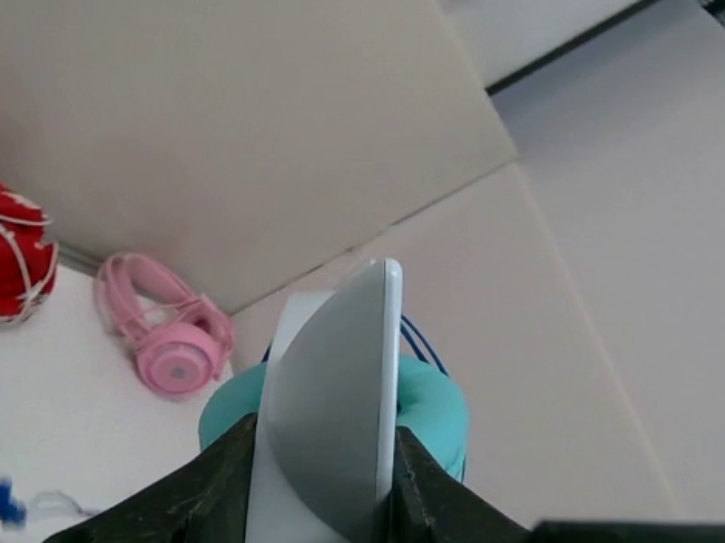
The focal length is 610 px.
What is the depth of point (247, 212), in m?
0.834
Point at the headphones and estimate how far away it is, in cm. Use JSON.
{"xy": [184, 350], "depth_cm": 77.4}
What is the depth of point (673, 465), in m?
0.728
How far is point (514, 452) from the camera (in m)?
0.816
